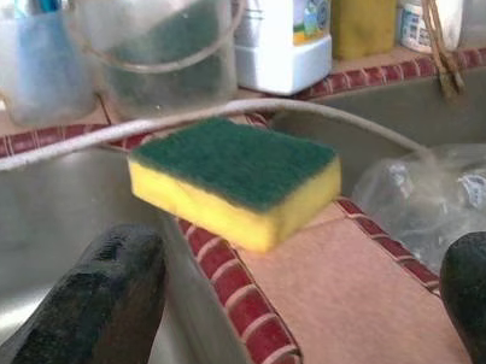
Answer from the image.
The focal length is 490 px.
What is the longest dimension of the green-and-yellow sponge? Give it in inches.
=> 4
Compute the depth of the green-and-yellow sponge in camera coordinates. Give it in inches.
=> 10
